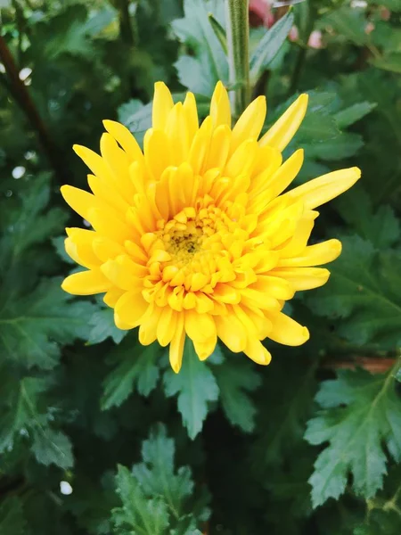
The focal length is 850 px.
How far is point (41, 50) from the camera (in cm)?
31.5
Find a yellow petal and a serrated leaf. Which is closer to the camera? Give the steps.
Yellow petal: pixel (325, 187), depth ≈ 23.8 cm
Serrated leaf: pixel (192, 390), depth ≈ 27.2 cm
Depths: 23.8 < 27.2
Closer to the camera: yellow petal
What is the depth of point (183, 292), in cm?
23.7
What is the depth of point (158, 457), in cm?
28.7
